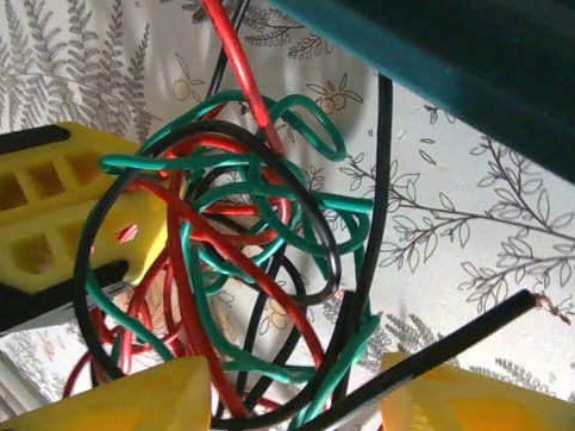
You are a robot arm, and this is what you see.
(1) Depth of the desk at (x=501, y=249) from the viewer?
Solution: around 0.120 m
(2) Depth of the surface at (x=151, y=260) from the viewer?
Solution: around 0.143 m
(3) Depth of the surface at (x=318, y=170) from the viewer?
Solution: around 0.147 m
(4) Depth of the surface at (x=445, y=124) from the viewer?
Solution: around 0.122 m
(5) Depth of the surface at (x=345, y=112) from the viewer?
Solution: around 0.138 m
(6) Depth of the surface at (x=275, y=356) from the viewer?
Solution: around 0.167 m
